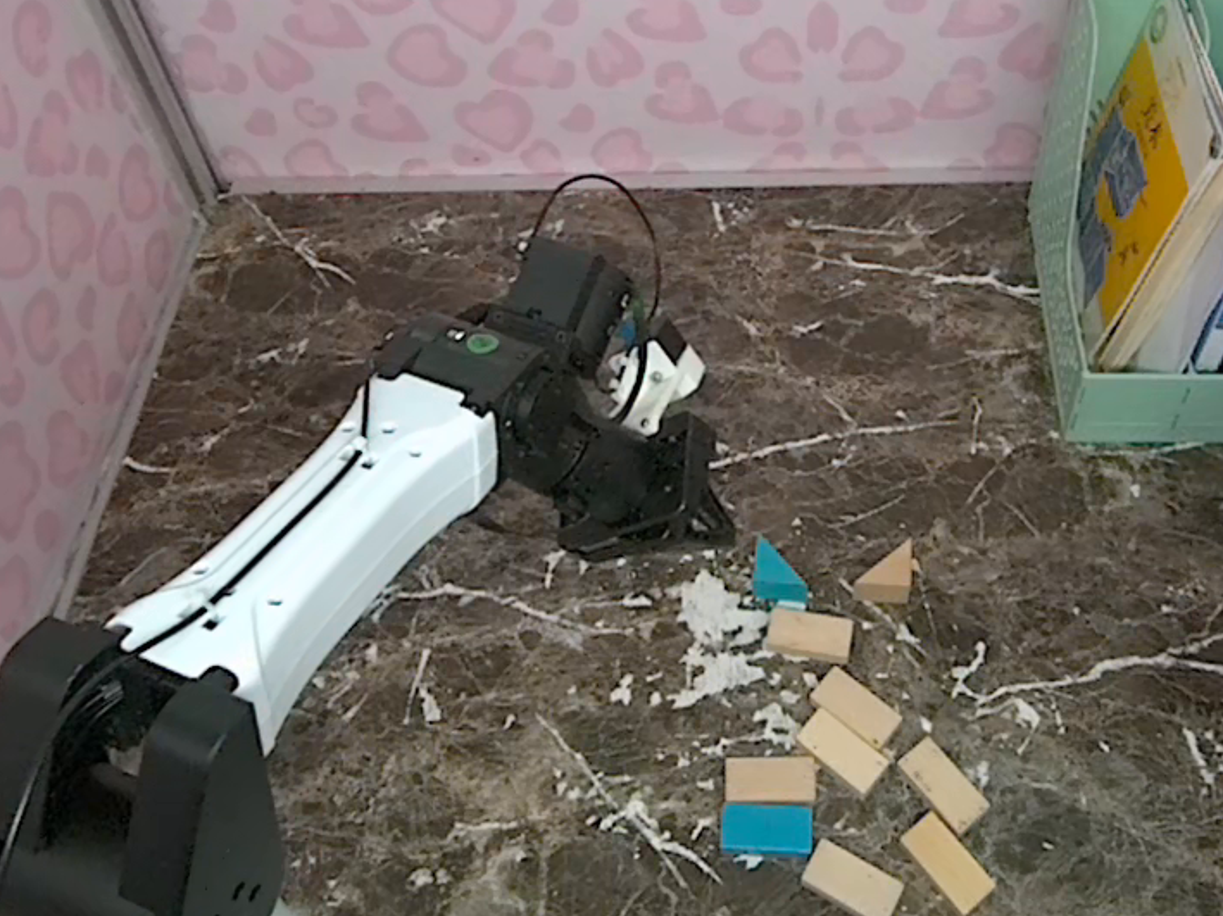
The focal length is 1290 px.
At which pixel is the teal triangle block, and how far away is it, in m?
(778, 580), 0.949 m
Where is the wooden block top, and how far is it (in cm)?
(792, 633), 93.4 cm
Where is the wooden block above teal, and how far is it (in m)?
(749, 780), 0.865 m
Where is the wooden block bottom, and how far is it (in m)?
(851, 882), 0.827 m
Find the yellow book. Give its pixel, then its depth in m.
(1161, 149), 0.986 m
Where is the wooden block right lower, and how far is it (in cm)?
(930, 840), 83.9 cm
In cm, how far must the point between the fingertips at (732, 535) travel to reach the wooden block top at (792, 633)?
15.2
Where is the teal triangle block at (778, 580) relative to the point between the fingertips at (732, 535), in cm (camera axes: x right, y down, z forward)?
3.2, 5.7, 12.8
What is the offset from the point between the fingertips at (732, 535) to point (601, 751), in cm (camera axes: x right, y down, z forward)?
-9.2, 16.1, 6.7
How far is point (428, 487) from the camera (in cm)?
56.0
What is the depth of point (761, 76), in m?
1.192
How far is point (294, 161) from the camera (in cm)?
126.1
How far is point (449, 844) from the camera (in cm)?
85.0
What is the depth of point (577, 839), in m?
0.851
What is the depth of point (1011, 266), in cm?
117.1
